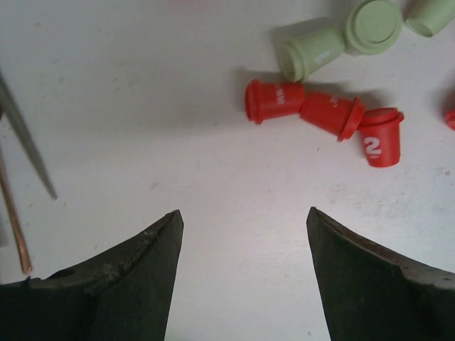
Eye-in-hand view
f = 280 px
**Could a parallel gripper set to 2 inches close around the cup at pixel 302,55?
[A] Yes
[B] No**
[A]

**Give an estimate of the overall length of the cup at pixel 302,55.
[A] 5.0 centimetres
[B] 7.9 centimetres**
[A]

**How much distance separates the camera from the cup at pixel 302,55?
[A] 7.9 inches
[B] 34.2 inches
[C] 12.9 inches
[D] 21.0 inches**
[A]

